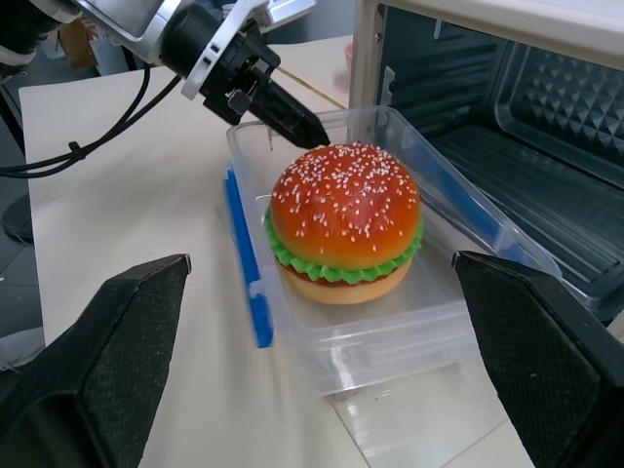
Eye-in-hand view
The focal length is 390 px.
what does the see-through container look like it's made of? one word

Plastic

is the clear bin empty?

No, it's not empty.

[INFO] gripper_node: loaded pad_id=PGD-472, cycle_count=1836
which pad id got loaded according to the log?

The loaded pad id is PGD-472.

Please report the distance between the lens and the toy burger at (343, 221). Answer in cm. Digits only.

21.5

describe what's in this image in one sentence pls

A toy burger with a sesame-seed bun sits in a clear container on a pale tabletop, with another robot arm's gripper reaching toward it and an open oven-like appliance at the right.

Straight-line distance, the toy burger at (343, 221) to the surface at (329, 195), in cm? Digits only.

1.8

